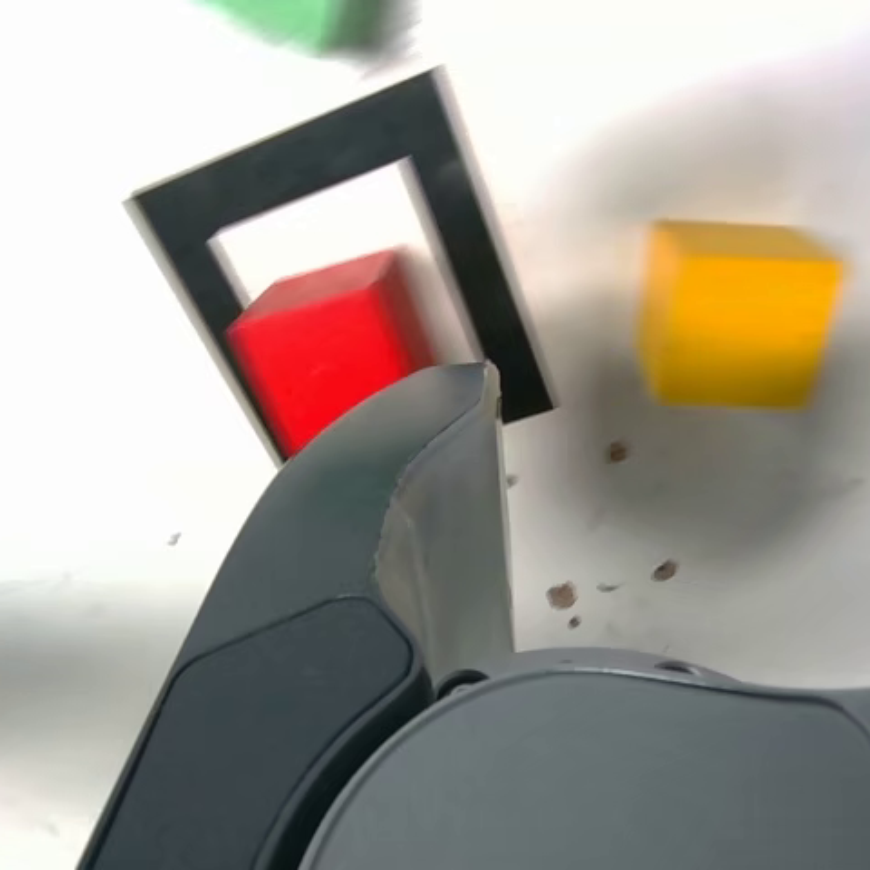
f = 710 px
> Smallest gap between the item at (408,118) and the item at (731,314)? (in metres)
0.031
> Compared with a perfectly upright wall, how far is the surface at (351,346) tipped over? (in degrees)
89
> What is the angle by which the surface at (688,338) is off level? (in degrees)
4
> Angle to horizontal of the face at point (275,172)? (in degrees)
0
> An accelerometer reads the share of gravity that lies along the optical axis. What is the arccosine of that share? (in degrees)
29
